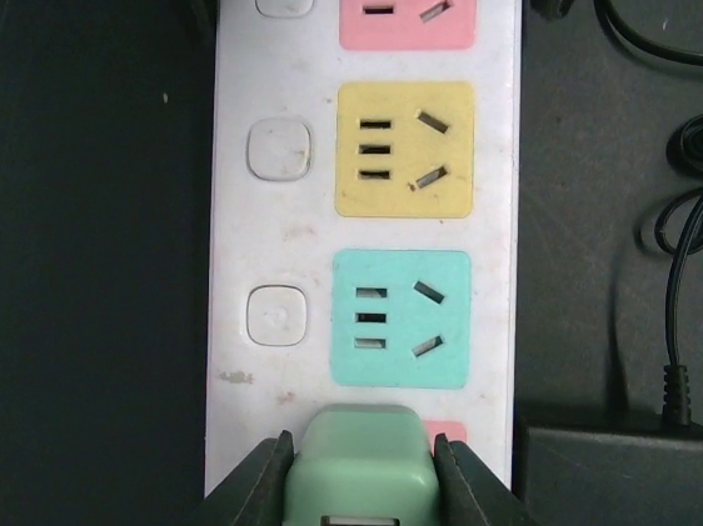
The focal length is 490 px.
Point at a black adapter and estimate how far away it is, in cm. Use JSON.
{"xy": [627, 487], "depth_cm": 12.3}
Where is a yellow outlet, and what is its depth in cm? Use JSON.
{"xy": [404, 134], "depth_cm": 11.9}
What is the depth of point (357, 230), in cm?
11.9
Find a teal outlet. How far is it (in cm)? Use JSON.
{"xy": [399, 300], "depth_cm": 11.8}
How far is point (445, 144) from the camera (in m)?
0.118
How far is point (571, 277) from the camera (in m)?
0.148
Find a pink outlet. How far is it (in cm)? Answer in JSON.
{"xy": [377, 21], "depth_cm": 12.0}
